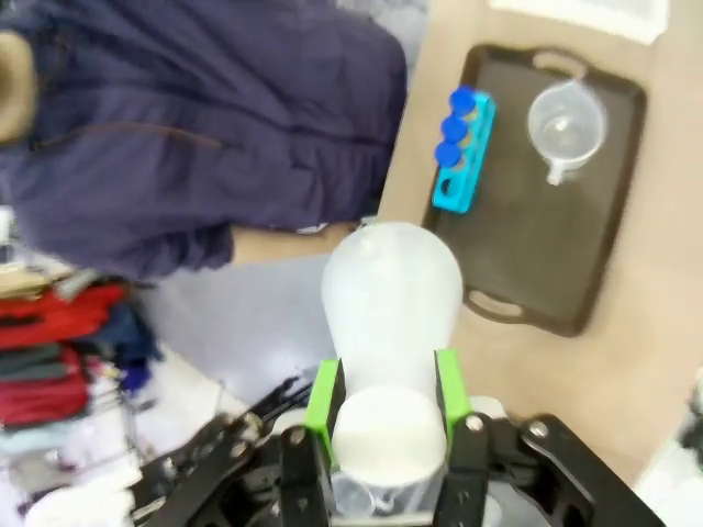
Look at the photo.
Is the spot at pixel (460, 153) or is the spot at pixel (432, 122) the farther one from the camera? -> spot at pixel (432, 122)
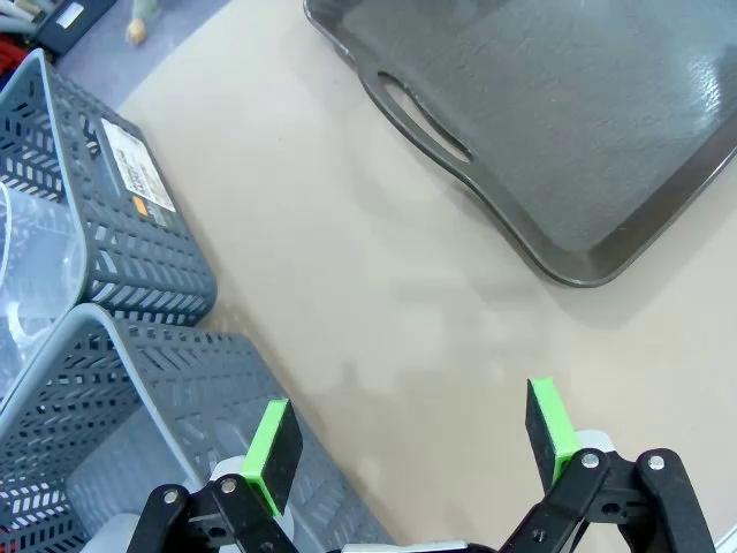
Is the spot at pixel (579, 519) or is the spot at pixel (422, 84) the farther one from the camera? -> spot at pixel (422, 84)
